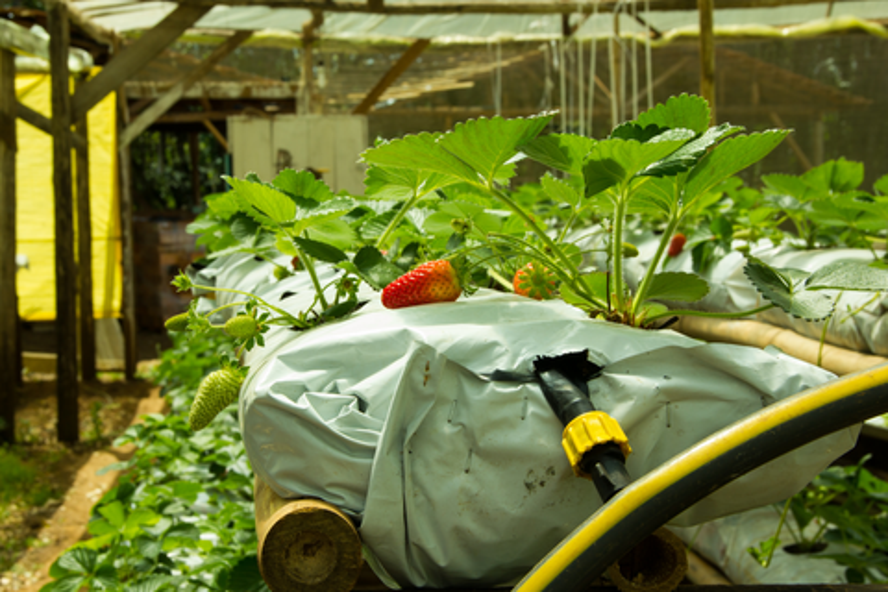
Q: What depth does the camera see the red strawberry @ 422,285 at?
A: 528 millimetres.
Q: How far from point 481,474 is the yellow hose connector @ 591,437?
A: 55 millimetres.
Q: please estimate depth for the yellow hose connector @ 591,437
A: 460 millimetres.
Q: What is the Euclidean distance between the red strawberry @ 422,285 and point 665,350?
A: 128 millimetres.
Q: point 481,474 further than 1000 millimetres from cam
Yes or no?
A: No.
